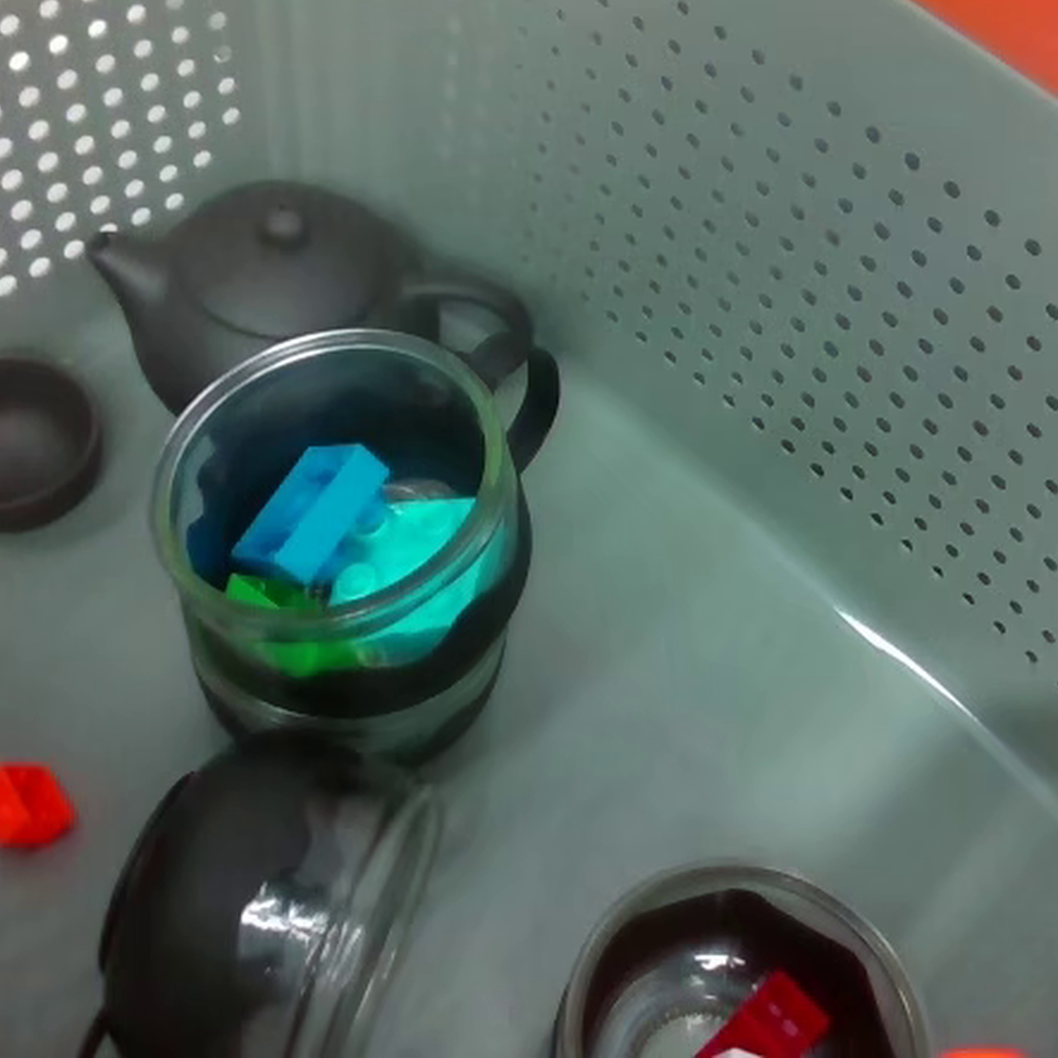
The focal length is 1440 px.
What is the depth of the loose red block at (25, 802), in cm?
33.5
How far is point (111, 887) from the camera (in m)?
0.34
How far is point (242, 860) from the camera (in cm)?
26.8
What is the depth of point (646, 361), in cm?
40.2
